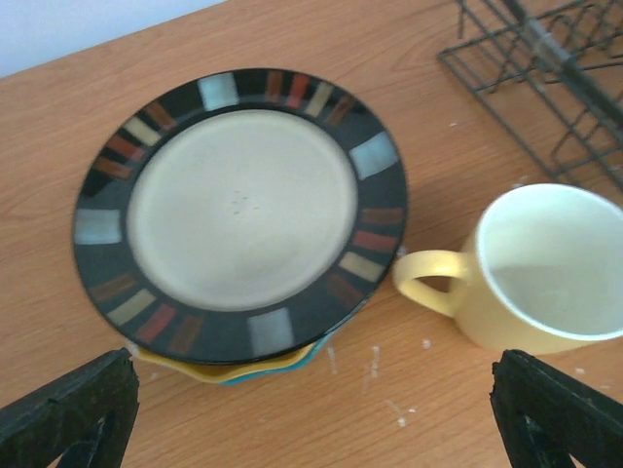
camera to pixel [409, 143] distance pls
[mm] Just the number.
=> 342
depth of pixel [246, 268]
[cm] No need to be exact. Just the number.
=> 25
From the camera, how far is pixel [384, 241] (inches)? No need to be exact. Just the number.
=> 9
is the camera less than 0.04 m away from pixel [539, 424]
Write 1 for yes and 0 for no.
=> 0
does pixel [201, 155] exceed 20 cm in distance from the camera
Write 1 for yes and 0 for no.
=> 1
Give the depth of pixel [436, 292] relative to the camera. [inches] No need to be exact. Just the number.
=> 10
